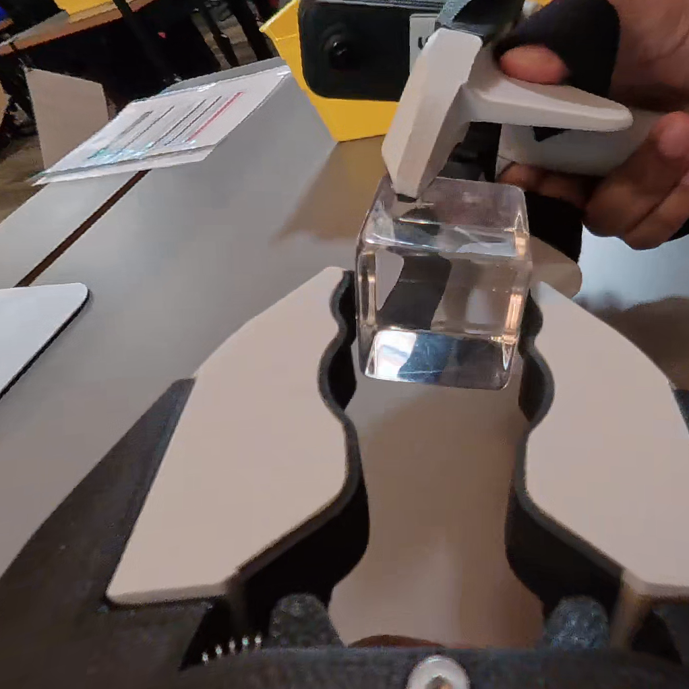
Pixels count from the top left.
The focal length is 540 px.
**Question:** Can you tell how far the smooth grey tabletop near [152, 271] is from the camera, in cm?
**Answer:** 44.7 centimeters

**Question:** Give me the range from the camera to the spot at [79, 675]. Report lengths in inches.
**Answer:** 2.5 inches

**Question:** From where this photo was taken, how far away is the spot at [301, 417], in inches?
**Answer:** 3.5 inches

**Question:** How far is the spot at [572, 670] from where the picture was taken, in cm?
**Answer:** 4.9 centimeters

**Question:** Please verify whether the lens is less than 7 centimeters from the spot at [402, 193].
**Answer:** No

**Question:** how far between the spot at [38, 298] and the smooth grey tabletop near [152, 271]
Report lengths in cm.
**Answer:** 10.1 centimeters

